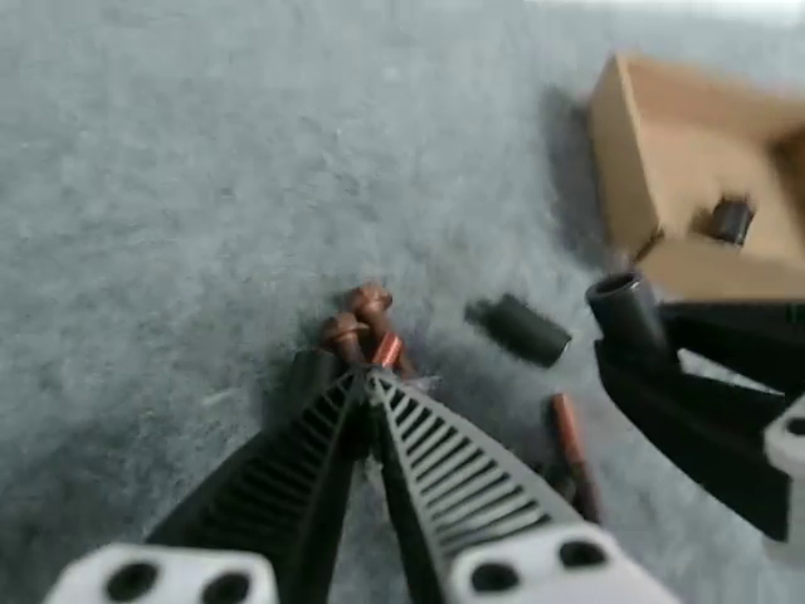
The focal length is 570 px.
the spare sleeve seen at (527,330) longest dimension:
0.04 m
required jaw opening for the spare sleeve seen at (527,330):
0.02 m
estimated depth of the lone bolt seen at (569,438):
0.21 m
